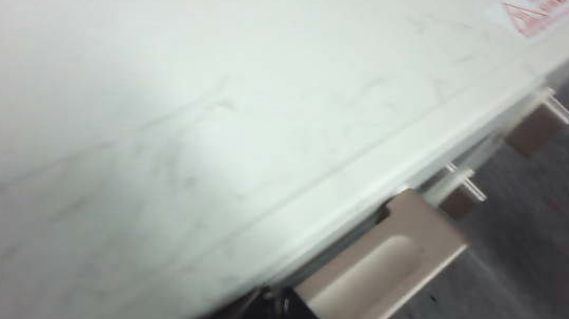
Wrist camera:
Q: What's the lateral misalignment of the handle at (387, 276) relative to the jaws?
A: Right 3.2 centimetres.
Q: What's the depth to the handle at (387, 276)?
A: 13.9 centimetres.
